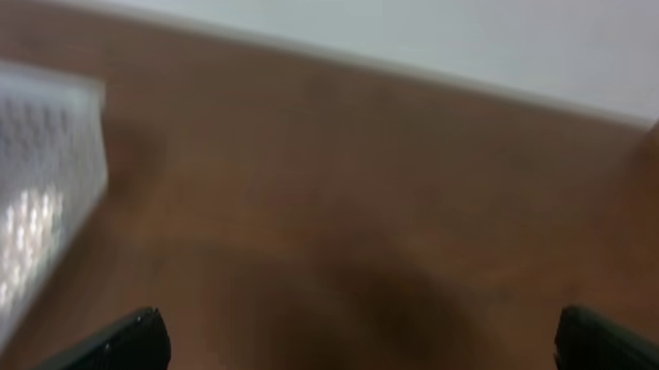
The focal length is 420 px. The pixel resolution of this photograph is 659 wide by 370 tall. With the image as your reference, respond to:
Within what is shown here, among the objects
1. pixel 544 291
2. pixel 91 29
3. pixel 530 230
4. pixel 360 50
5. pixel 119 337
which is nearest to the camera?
pixel 119 337

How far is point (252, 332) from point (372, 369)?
0.089 metres

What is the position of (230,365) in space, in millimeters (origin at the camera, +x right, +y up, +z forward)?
(-65, -121, 279)

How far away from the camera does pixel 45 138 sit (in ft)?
1.144

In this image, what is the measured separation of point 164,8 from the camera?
56.7cm

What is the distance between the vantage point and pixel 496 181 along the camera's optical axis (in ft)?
1.505

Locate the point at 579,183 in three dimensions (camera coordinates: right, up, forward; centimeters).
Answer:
(30.4, 0.2, 48.5)

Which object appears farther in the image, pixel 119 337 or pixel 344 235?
pixel 344 235

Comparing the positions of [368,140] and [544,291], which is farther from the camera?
[368,140]

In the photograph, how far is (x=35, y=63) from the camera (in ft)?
1.488

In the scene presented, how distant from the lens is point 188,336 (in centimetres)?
28.7

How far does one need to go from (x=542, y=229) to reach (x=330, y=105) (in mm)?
274

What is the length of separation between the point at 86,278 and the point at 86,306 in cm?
2.2

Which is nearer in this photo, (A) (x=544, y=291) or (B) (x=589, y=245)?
(A) (x=544, y=291)

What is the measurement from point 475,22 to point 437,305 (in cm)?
39.5

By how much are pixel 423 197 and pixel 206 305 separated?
231 mm

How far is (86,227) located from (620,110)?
726 millimetres

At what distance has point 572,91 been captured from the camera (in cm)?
60.7

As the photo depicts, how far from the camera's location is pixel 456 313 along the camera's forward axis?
33.5cm

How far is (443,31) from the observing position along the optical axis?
0.557 meters

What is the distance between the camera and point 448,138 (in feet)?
1.631

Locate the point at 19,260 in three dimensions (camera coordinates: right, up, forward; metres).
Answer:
(-0.201, -0.050, 0.280)

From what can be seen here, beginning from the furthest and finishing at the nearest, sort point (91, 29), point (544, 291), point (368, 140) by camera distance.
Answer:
point (91, 29) → point (368, 140) → point (544, 291)
